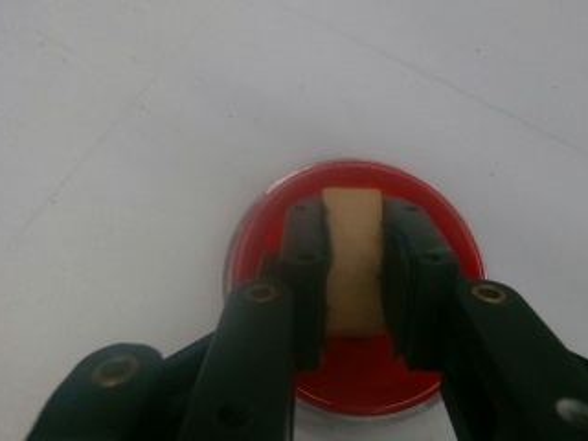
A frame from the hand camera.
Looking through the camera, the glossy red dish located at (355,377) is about 0.107 metres away.
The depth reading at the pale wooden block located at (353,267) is 0.093 metres.
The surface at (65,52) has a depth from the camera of 0.158 metres.
